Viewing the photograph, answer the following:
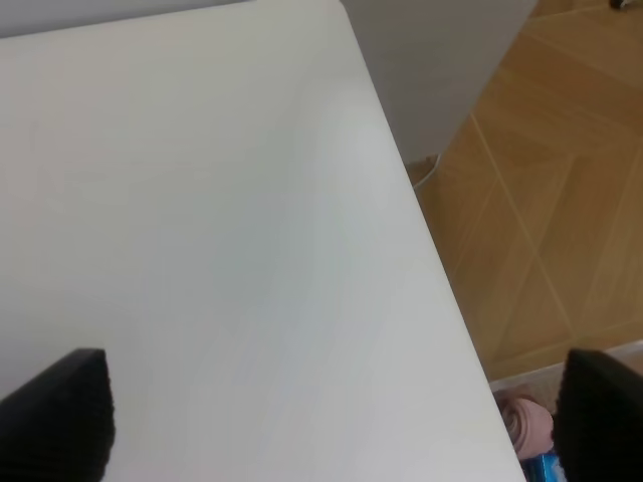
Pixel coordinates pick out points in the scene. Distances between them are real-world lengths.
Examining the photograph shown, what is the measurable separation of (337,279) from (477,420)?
6.41 inches

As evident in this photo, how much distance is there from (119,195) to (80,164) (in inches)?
1.77

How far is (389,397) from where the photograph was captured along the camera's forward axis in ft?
1.64

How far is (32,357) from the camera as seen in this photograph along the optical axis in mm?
475

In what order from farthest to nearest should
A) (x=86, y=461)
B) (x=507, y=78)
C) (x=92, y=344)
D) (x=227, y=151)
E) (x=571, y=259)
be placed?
(x=507, y=78), (x=571, y=259), (x=227, y=151), (x=92, y=344), (x=86, y=461)

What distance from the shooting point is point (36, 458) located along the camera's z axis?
0.292ft

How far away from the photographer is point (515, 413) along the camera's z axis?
3.714 feet

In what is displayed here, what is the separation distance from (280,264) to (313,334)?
68 mm

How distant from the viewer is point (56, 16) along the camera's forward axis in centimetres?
57.7

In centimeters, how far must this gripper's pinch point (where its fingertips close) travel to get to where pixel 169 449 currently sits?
38.5

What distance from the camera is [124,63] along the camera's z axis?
1.913 feet

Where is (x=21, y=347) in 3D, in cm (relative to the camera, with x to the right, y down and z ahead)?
(-23.3, 8.2, 47.6)

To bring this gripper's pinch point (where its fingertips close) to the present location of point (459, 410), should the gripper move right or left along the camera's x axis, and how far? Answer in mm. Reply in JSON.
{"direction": "right", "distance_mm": 109}

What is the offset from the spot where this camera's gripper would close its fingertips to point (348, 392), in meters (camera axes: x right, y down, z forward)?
(0.017, 0.092, 0.377)

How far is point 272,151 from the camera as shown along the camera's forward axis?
0.57 m

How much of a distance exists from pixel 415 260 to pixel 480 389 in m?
0.12

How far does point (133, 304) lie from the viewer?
50.0 centimetres

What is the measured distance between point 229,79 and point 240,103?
0.03 metres

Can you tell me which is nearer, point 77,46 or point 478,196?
point 77,46

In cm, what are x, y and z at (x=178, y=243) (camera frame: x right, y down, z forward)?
(-12.4, 0.1, 52.4)

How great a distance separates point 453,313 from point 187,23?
0.38 metres

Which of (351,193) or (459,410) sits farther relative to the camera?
(351,193)

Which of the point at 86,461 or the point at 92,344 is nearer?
the point at 86,461

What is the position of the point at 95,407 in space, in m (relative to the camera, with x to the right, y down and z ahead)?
(-0.040, 0.029, 0.110)

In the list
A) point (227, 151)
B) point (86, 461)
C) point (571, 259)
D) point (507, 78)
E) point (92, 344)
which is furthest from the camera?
point (507, 78)

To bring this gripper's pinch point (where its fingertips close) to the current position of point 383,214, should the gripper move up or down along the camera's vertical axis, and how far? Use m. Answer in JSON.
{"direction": "up", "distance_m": 0.055}

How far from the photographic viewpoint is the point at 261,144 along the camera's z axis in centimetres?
57.1
